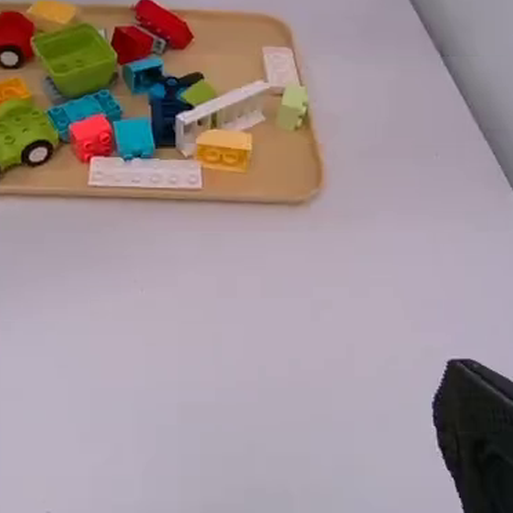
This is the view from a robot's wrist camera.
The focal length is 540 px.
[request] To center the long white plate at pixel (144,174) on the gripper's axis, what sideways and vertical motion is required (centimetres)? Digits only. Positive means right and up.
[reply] [-3.3, -11.3]
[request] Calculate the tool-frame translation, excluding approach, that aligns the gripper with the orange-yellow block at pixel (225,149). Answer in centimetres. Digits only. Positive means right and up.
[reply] [3.7, -9.7]
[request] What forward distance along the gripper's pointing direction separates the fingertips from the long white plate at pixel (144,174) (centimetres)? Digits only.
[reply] 35.4
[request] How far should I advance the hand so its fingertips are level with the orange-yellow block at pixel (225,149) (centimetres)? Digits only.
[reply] 37.1
